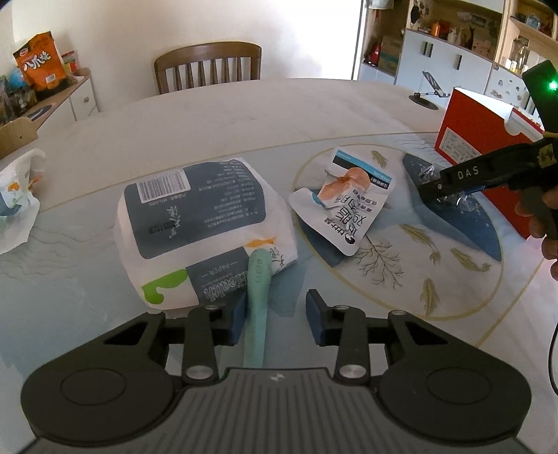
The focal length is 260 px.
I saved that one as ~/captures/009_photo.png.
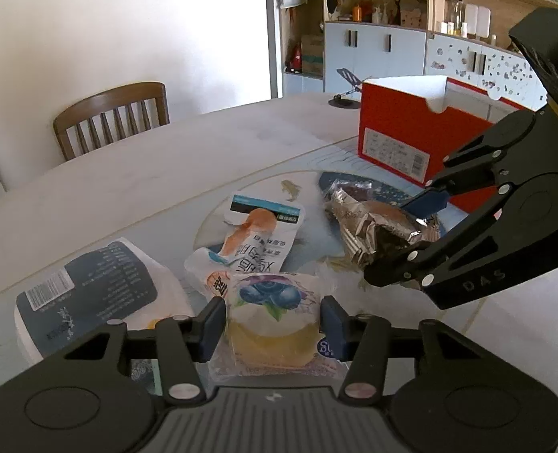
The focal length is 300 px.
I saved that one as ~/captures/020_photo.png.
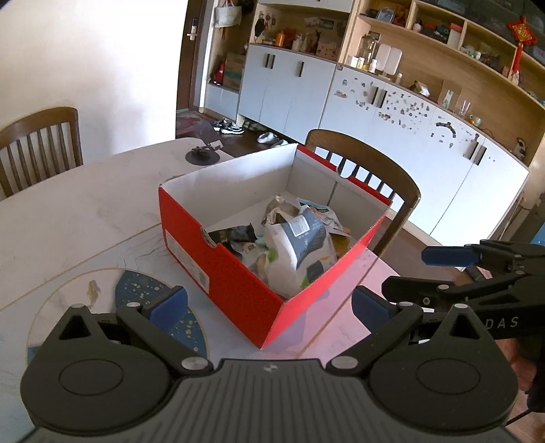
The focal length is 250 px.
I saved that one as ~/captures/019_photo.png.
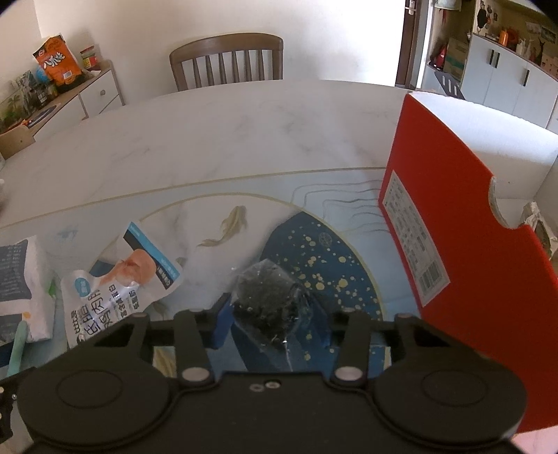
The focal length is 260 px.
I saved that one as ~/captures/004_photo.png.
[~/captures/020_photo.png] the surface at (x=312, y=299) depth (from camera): 5.7 in
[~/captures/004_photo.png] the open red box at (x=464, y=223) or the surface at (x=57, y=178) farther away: The surface at (x=57, y=178)
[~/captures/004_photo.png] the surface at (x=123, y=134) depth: 13.7 in
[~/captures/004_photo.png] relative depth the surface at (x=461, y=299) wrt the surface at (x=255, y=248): -3.5 in
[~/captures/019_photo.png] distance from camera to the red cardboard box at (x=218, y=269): 10.4 in
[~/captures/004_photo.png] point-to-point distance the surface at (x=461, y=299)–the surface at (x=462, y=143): 3.4 in
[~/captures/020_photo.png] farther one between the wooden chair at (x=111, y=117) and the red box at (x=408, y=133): The wooden chair
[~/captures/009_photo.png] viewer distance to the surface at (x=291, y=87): 18.8 in
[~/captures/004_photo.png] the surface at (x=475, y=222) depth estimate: 4.0 in
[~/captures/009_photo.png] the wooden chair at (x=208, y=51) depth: 34.6 in
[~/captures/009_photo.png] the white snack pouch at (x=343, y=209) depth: 8.5 in
